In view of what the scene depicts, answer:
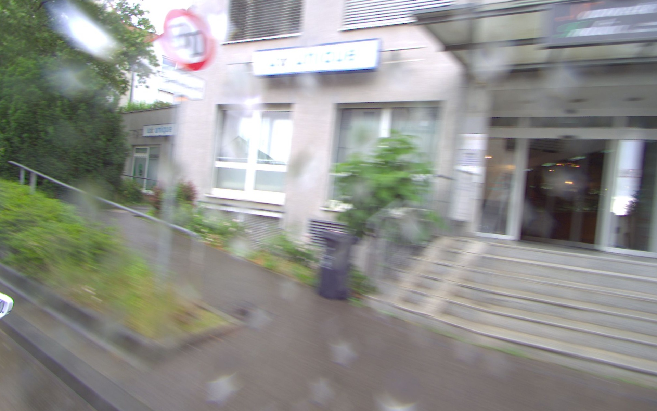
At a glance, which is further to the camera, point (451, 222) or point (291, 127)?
point (291, 127)

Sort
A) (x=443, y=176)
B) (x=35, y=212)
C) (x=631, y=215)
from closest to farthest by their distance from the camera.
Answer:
1. (x=35, y=212)
2. (x=443, y=176)
3. (x=631, y=215)

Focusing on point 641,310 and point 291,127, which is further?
point 291,127

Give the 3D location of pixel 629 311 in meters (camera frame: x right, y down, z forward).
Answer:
(3.39, 1.06, 3.83)

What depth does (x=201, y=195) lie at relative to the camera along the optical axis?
9.24 meters

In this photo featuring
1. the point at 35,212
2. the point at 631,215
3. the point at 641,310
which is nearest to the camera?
the point at 641,310

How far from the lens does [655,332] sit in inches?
140

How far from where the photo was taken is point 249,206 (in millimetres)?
8603

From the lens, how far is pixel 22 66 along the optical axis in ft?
27.6

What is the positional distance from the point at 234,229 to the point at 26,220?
10.5 feet

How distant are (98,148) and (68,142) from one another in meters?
0.64

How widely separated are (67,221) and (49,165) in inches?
205

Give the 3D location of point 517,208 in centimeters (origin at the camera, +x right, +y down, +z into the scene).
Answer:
(406, -13, 733)

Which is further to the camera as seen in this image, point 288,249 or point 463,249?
point 288,249

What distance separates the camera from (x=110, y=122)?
9424 mm

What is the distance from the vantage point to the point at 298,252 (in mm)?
6248

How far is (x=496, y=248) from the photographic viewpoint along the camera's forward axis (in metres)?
5.01

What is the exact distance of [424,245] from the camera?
554cm

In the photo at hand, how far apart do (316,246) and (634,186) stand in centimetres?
629

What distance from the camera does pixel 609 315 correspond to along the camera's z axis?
3720mm

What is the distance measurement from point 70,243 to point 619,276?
6.55 m

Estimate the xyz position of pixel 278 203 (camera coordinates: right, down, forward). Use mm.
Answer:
(-1270, -261, 8251)

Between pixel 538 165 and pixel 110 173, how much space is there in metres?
13.1
